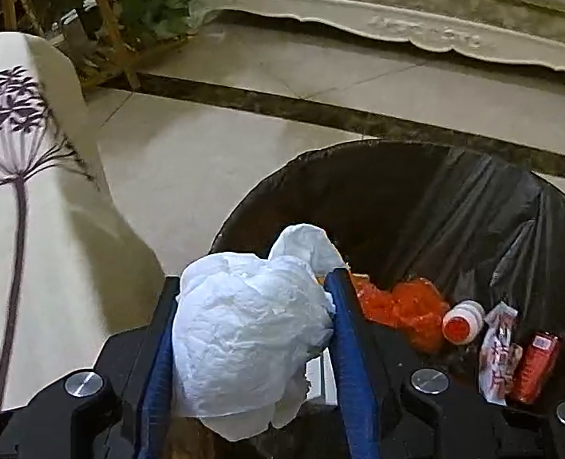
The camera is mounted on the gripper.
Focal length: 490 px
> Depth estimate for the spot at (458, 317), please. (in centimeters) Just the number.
31.3
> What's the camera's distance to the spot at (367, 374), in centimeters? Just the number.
8.5
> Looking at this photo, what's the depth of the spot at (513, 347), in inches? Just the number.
11.8
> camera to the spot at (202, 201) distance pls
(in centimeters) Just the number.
107.7
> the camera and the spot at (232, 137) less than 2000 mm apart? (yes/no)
Yes
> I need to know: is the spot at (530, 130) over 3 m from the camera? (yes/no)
No
